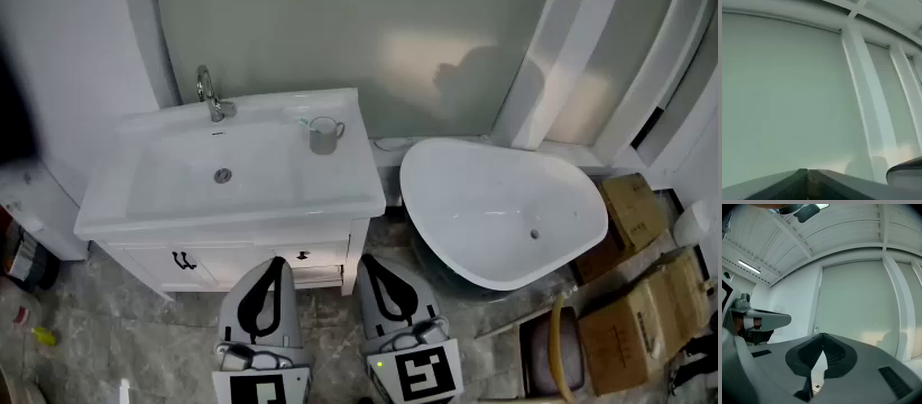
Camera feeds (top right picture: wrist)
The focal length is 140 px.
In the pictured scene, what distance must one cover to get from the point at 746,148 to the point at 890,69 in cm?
216.5

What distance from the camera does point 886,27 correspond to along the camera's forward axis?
2.150 meters

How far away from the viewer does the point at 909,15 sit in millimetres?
2039

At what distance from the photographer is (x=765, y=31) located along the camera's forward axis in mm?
1249

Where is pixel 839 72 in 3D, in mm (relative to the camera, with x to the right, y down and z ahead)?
(191, -288, 1488)

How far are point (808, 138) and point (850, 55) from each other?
3.585 feet

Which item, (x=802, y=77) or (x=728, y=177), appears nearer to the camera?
(x=728, y=177)

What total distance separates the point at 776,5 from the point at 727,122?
1.264 m

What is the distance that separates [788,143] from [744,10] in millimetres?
1402

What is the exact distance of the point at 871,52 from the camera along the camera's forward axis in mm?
1982

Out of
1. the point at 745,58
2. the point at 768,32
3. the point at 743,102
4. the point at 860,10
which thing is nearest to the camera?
the point at 743,102

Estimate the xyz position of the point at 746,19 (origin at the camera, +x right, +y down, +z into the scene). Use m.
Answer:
(-0.748, -0.824, 1.196)

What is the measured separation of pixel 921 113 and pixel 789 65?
6.275ft

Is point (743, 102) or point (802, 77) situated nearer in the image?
point (743, 102)

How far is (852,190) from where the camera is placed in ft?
0.215

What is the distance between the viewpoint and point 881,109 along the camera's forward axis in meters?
1.380

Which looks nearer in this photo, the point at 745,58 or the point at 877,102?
the point at 745,58

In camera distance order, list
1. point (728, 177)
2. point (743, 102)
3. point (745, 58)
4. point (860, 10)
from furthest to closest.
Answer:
point (860, 10) > point (745, 58) > point (743, 102) > point (728, 177)

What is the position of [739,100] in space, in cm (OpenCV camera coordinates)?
(-59.9, -0.2, 91.5)

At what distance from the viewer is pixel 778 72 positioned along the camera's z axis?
1.145 m

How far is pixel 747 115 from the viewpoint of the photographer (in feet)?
2.971

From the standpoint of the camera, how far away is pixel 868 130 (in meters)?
1.367

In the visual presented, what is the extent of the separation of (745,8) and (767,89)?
3.179ft
